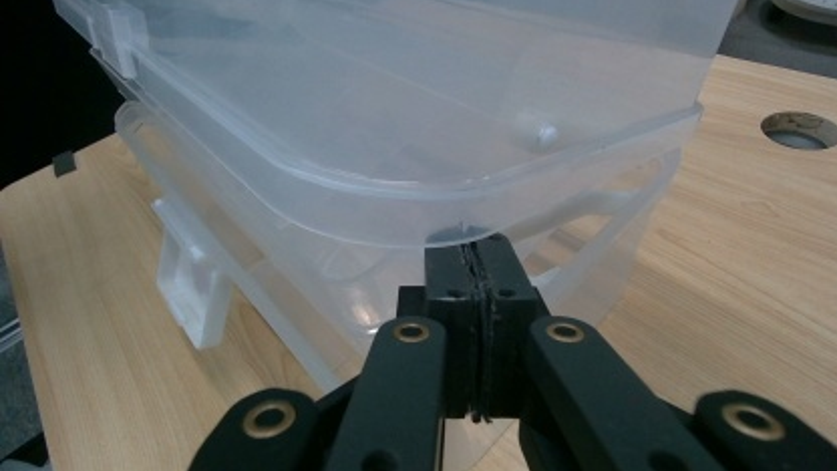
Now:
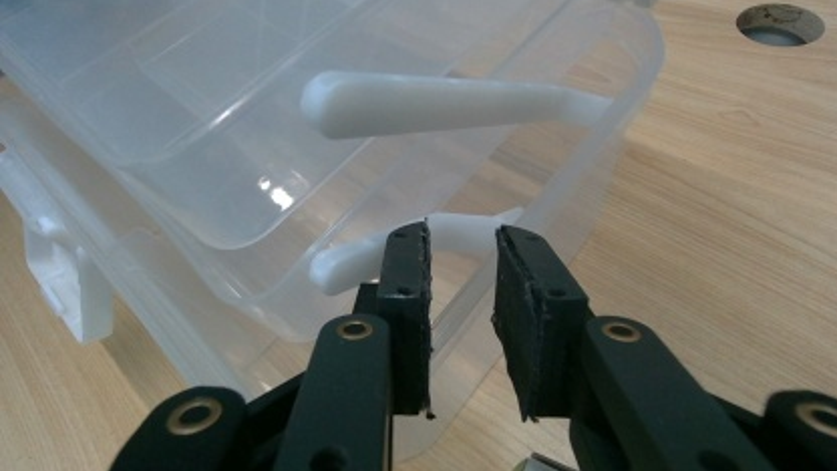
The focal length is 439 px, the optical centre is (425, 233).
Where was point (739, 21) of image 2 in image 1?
[764, 124]
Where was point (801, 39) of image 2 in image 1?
[823, 143]
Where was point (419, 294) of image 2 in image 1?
on the gripper
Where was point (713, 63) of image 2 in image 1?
[738, 159]
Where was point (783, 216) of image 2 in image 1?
[798, 298]
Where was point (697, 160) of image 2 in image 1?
[719, 242]
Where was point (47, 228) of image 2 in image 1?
[197, 255]
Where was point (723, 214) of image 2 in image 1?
[741, 291]
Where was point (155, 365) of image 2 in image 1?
[238, 374]
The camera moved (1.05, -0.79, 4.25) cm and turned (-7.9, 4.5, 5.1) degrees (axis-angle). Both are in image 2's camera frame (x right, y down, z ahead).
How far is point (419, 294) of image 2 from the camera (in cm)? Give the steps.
Match in image 1: it moves with the camera, so can't triangulate
Depth by eye ≈ 7.6 cm
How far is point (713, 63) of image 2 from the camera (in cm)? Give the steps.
Match in image 1: (738, 159)
Lens distortion: small
With the camera's turn undone = (738, 159) rotated by (7.9, -4.5, -5.1) degrees = (689, 74)
Shift in x = 689 − 713 = -24 px
Pixels from centre = 689 − 425 = 264 px
Depth = (focal length × move right − pixels from centre × move ahead) / shift = (439 × 1.05 − 264 × 4.25) / (-24) = (460.95 − 1122) / (-24) = -661.05 / (-24) = 27.5 cm
